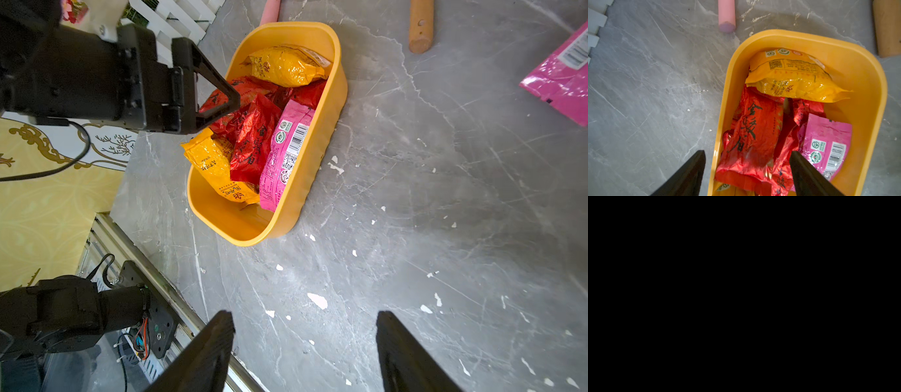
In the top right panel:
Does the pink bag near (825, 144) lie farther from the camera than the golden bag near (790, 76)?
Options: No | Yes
Yes
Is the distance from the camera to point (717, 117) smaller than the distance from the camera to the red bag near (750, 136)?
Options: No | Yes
No
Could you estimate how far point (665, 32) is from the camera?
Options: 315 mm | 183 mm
183 mm
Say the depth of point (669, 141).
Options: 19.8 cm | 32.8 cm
19.8 cm
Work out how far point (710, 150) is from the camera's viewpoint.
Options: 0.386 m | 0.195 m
0.195 m
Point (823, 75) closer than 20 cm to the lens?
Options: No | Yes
Yes
